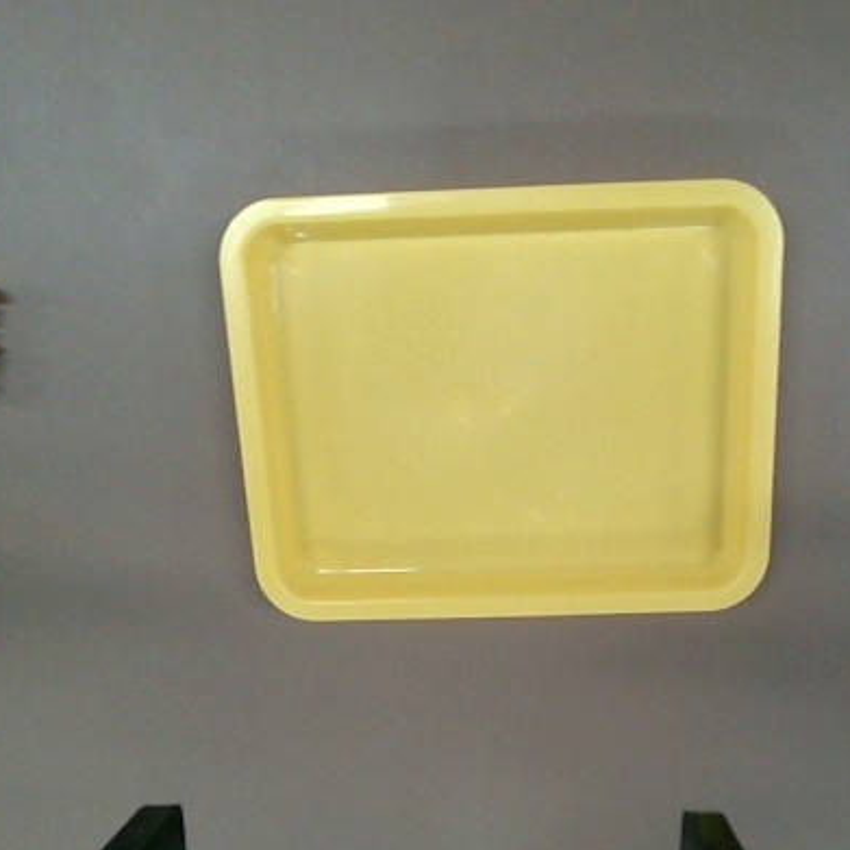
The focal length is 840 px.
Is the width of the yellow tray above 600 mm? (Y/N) N
